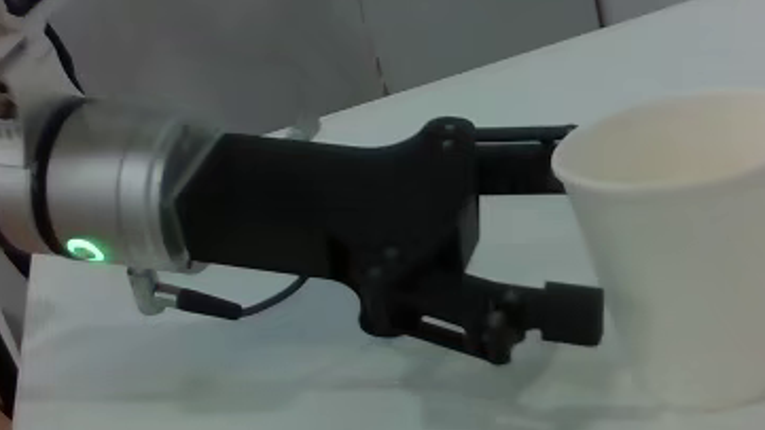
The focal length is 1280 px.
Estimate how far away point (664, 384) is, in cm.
40.2
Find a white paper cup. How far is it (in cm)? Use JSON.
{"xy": [694, 244], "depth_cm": 36.3}
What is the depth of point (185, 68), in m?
2.031
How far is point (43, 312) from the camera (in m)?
0.577
